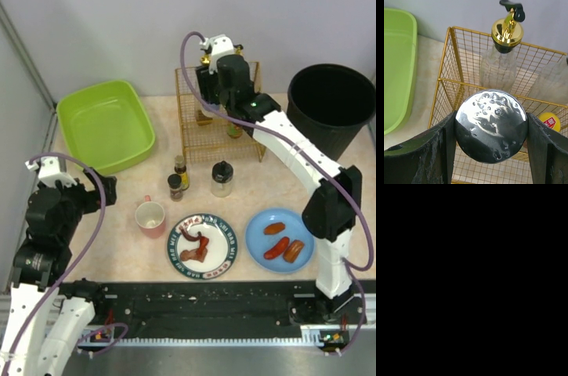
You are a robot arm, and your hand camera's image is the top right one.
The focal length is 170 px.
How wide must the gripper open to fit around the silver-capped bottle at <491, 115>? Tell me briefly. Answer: Close to 5.5 centimeters.
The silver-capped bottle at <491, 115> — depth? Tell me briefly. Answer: The depth is 12.4 centimeters.
